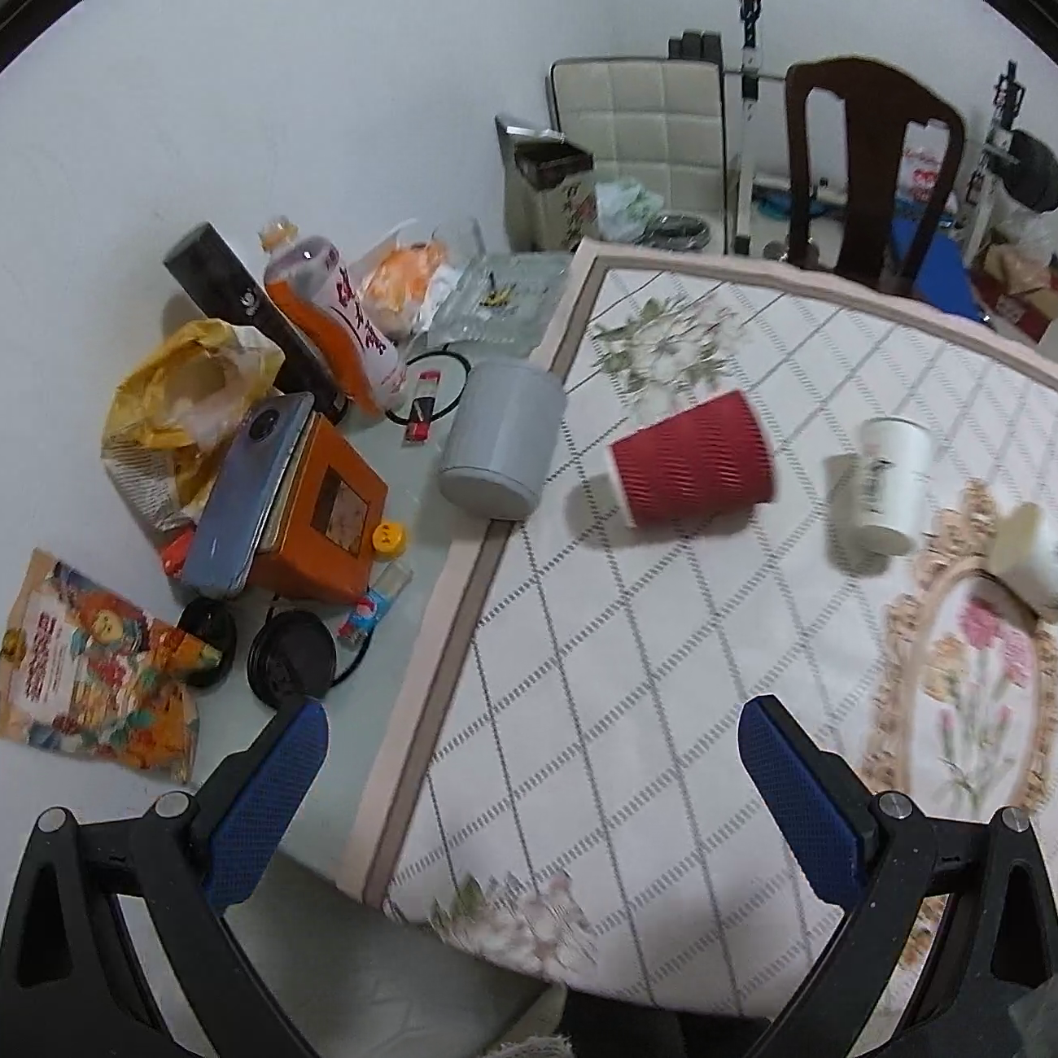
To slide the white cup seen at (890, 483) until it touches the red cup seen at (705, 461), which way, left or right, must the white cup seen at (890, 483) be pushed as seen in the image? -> Left.
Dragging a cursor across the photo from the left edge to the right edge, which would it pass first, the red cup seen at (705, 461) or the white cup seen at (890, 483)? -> The red cup.
